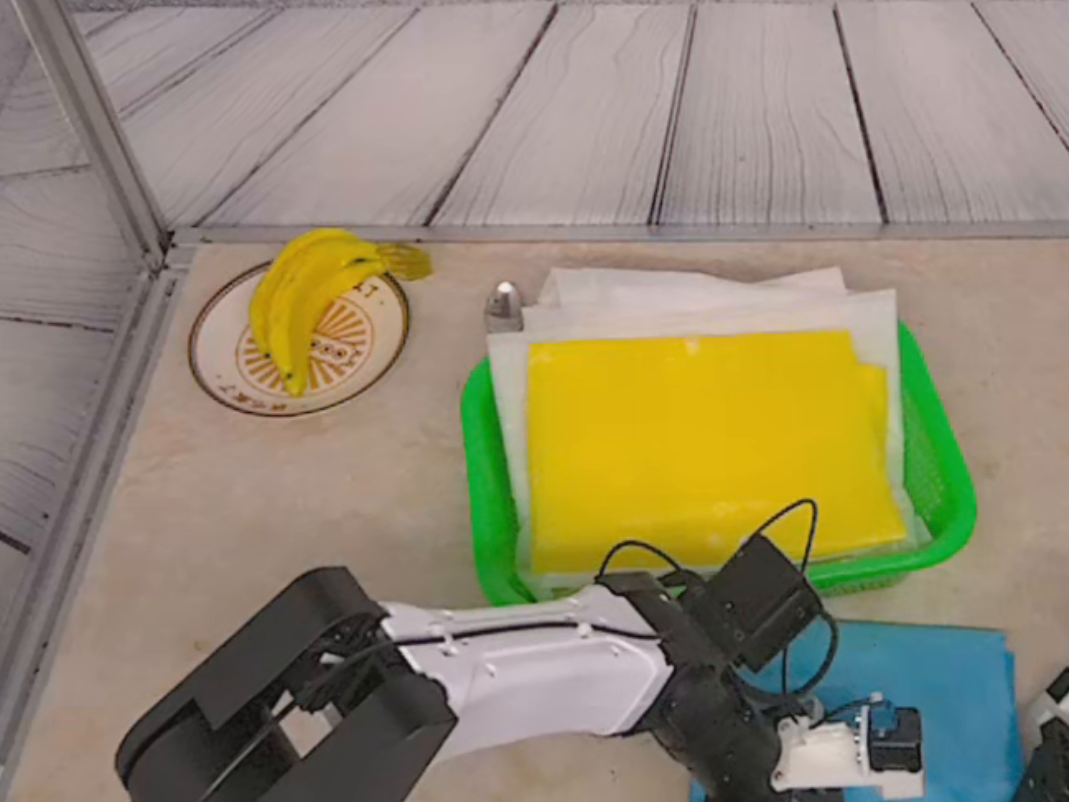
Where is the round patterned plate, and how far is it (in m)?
(359, 340), 1.146 m
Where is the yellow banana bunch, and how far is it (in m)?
(307, 269), 1.124 m
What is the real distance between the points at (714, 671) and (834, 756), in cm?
12.6
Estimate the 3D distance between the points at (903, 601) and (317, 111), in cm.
68.7
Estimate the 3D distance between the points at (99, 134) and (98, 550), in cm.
38.8
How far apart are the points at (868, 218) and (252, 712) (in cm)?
87.7
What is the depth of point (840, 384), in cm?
100.0
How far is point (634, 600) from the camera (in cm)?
67.5
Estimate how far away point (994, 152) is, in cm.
120.6
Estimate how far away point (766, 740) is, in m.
0.777
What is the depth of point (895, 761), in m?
0.742
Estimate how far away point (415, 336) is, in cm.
114.4
